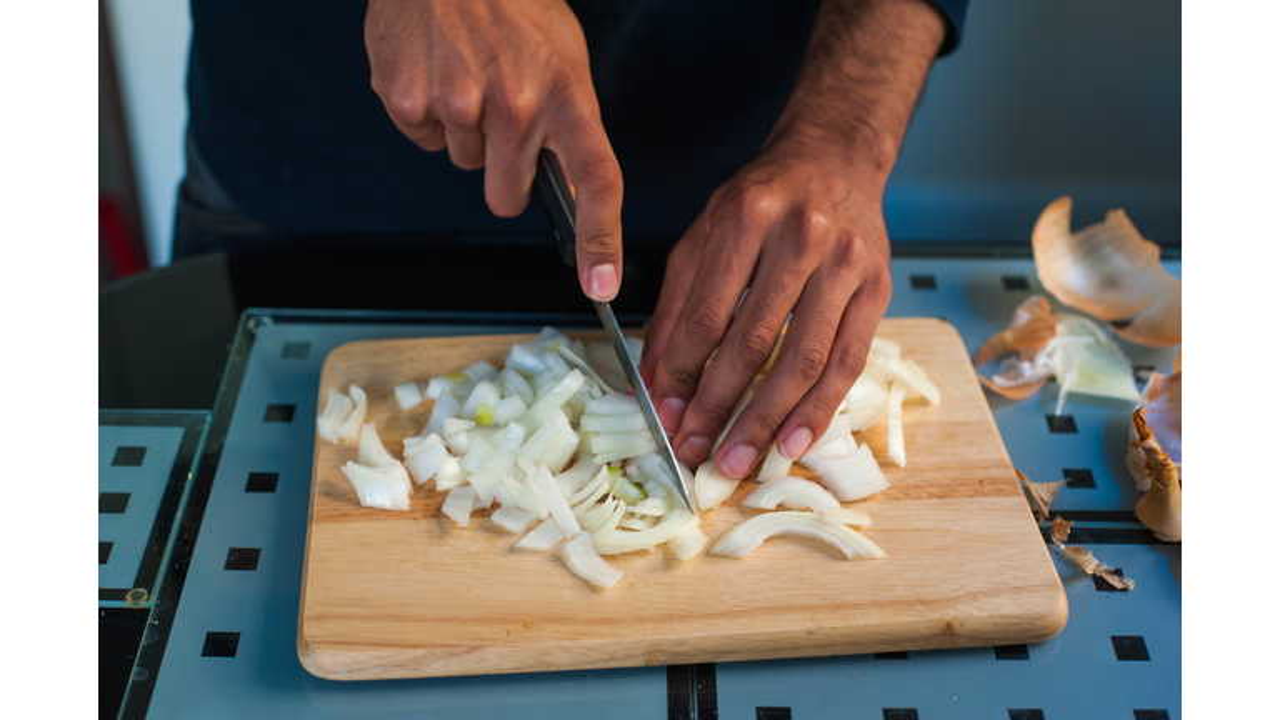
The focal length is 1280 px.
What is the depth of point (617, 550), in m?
0.492
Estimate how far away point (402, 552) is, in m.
0.496
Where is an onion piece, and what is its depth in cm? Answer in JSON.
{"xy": [794, 527], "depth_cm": 49.9}
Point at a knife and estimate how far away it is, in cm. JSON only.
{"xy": [567, 252], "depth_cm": 51.3}
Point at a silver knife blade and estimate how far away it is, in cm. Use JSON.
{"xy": [644, 400], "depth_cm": 52.5}
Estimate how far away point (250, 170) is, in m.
0.674
